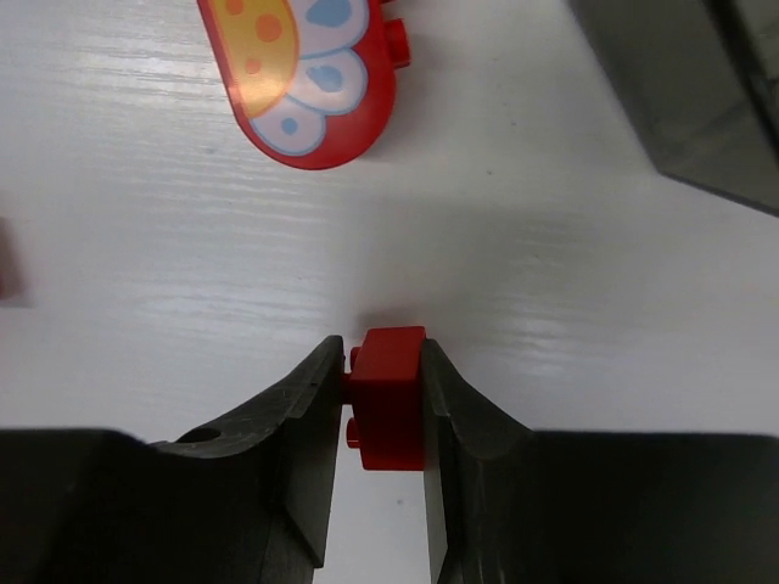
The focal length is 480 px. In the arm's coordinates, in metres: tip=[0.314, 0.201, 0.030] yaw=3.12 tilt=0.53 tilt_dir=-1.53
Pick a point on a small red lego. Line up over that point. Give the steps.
Small red lego: at (392, 402)
Spot straight below the gripper: (381, 349)
Offset right in the image ≈ 0.005 m
Offset up in the image ≈ -0.003 m
Image right, in the arm's axes = (cos(yaw), sin(yaw)) = (cos(3.12), sin(3.12)) = (-1.000, 0.022)
Image up, in the arm's axes = (-sin(yaw), cos(yaw)) = (-0.022, -1.000)
Move = offset right × image right + offset up × image up = 0.005 × (-1.000, 0.022) + (-0.003) × (-0.022, -1.000) = (-0.005, 0.003) m
Goal = tip + move = (0.314, 0.201) + (-0.005, 0.003) = (0.309, 0.204) m
Length of the move = √((-0.005)² + 0.003²) = 0.006 m
Lined up already (within 0.02 m)? 0.006 < 0.02, so yes
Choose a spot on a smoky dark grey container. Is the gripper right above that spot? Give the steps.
Smoky dark grey container: at (694, 85)
Spot straight below the gripper: (381, 349)
Offset right in the image ≈ 0.065 m
Offset up in the image ≈ 0.074 m
Image right, in the arm's axes = (cos(yaw), sin(yaw)) = (cos(3.12), sin(3.12)) = (-1.000, 0.022)
Image up, in the arm's axes = (-sin(yaw), cos(yaw)) = (-0.022, -1.000)
Move = offset right × image right + offset up × image up = 0.065 × (-1.000, 0.022) + 0.074 × (-0.022, -1.000) = (-0.067, -0.073) m
Goal = tip + move = (0.314, 0.201) + (-0.067, -0.073) = (0.247, 0.128) m
Length of the move = √((-0.067)² + (-0.073)²) = 0.099 m
Lined up (within 0.02 m)? 0.099 ≥ 0.02, so no
